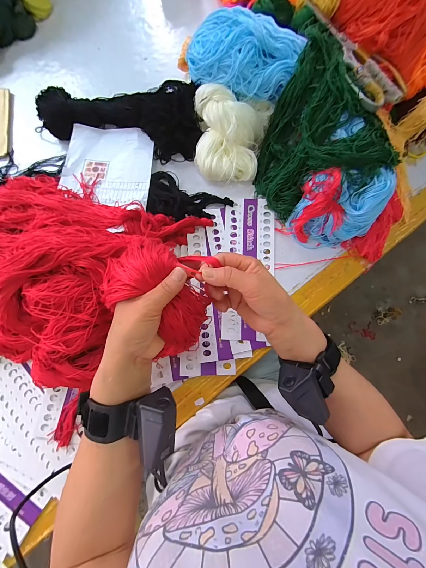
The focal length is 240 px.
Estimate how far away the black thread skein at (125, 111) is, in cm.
42.6
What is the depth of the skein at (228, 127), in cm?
40.5
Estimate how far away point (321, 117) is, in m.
0.33
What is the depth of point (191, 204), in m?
0.40
